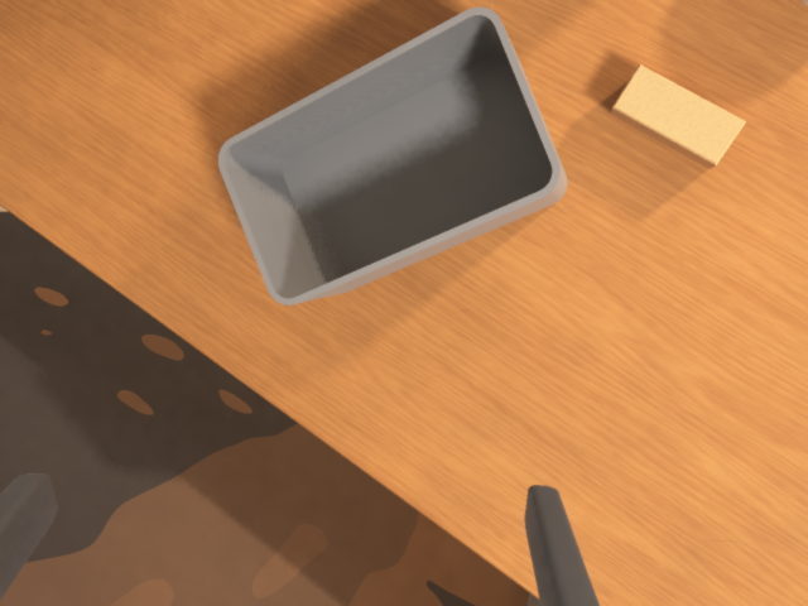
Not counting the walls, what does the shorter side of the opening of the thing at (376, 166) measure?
about 86 millimetres
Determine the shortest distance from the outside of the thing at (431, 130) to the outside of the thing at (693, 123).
about 34 millimetres
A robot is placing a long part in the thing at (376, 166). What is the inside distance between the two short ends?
about 154 millimetres
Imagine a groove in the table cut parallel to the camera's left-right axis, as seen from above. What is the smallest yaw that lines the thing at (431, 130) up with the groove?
about 23 degrees
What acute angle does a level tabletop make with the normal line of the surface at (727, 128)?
about 90 degrees
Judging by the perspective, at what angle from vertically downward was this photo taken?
about 18 degrees
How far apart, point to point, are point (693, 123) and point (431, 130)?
about 140 millimetres
